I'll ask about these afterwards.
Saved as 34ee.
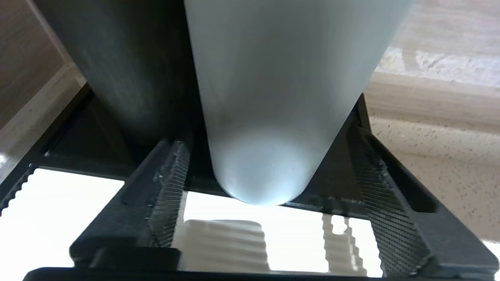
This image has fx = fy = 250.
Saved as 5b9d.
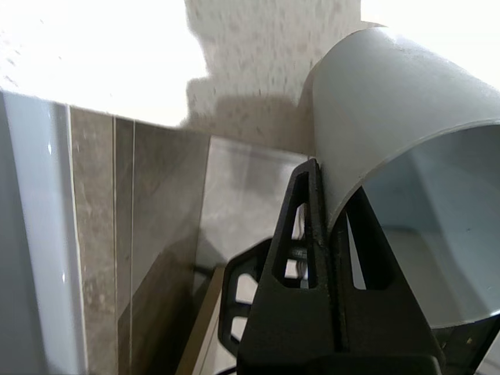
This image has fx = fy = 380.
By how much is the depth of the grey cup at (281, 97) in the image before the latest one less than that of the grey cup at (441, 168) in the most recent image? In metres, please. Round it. 0.09 m
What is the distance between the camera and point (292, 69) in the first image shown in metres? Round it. ~0.07 m
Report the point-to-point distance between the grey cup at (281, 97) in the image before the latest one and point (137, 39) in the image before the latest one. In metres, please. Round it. ~0.07 m
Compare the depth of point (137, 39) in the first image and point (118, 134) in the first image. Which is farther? Point (118, 134) in the first image
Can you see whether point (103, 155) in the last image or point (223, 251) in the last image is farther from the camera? Point (223, 251) in the last image
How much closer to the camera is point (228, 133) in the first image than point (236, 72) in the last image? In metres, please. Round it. 0.12 m
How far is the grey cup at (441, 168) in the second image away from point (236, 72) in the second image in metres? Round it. ~0.12 m
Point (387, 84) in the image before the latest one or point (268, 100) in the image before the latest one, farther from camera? Point (387, 84) in the image before the latest one
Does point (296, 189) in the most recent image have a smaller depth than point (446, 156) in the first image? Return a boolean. True
